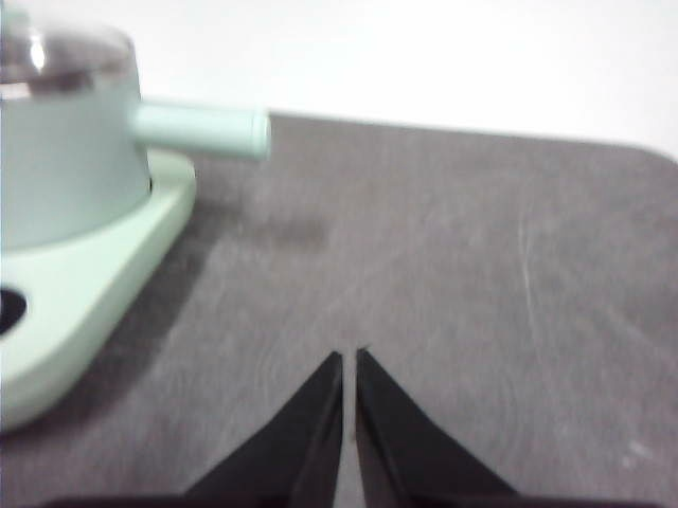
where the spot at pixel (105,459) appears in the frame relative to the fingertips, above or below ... below
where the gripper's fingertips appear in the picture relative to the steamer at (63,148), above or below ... below
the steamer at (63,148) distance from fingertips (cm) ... 22
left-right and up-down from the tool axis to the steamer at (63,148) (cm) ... left 15 / up 3
